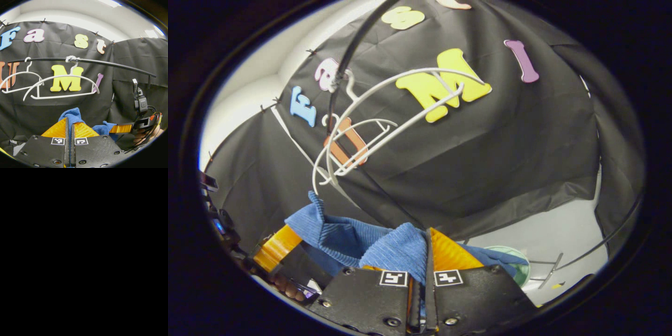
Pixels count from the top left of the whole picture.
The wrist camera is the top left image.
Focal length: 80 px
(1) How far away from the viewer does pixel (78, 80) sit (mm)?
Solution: 762 millimeters
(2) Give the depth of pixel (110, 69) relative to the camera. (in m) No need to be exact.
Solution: 1.01 meters
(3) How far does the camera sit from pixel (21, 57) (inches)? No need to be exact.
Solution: 17 inches
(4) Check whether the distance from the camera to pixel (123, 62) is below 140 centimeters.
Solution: yes
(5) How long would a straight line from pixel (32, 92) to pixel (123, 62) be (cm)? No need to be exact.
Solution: 117 centimeters
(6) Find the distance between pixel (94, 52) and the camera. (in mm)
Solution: 838 millimeters
